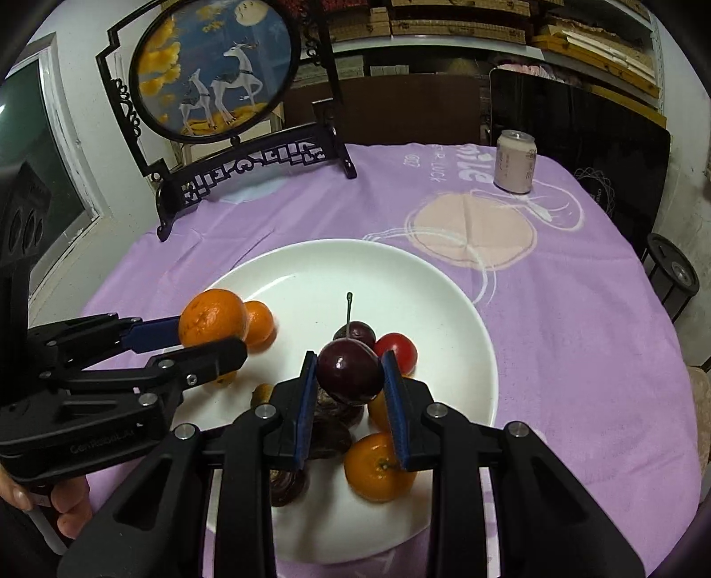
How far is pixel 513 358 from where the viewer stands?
0.590 ft

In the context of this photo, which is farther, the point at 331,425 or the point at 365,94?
the point at 365,94

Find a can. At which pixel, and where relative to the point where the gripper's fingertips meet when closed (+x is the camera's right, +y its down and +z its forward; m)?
(515, 162), offset (0.234, -0.221, 0.181)

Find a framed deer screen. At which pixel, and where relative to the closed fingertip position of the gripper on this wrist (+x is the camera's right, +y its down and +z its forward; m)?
(213,76), offset (-0.231, -0.392, 0.175)

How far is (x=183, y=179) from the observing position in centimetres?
42.4

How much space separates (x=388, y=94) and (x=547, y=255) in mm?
947

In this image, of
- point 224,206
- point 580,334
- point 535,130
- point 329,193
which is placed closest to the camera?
point 580,334

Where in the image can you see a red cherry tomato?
(397, 351)

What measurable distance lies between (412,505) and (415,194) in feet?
1.19

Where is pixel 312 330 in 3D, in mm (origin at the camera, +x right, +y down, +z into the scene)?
(-33, 33, 223)

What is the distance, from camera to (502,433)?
0.215 feet

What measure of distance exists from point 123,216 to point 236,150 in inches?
41.76

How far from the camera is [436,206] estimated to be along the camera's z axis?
335mm

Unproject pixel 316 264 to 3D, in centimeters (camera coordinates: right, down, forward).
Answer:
(-3.4, -2.4, 25.5)

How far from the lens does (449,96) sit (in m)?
0.80

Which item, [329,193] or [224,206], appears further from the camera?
[224,206]

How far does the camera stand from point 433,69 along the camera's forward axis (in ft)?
2.59

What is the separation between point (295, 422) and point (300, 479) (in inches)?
3.46

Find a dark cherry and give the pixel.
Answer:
[350,370]

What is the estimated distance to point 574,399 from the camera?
0.464 ft

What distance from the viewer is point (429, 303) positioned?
206mm
